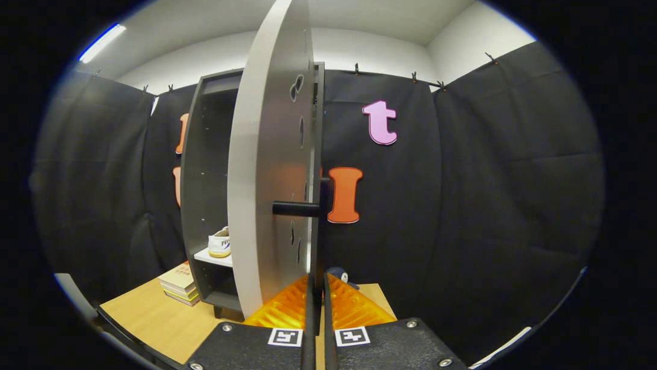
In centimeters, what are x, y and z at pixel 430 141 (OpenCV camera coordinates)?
(52.4, -25.9, 90.2)

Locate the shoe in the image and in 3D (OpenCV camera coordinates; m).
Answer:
(220, 243), at (-0.288, 0.179, 0.453)

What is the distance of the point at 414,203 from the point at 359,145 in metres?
0.41

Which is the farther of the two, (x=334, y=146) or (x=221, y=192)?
(x=334, y=146)

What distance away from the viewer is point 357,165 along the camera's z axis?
88.9cm

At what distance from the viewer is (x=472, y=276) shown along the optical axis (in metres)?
0.68

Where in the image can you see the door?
(269, 168)

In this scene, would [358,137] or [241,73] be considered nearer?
[241,73]

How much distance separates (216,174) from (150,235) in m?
0.77

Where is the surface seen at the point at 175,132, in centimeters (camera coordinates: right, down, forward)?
(-87.3, -36.8, 85.9)

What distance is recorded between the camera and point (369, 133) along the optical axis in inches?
35.20

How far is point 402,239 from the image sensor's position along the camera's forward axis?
88.2 cm

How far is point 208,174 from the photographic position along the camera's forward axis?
544mm

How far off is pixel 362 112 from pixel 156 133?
121.8 centimetres

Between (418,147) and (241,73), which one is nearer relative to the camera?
(241,73)

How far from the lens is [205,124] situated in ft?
1.63

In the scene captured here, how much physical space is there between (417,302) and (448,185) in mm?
782

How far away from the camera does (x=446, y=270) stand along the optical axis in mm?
831

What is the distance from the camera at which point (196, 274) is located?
43.0 centimetres

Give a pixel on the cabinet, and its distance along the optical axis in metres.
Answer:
[205, 168], 0.527 metres
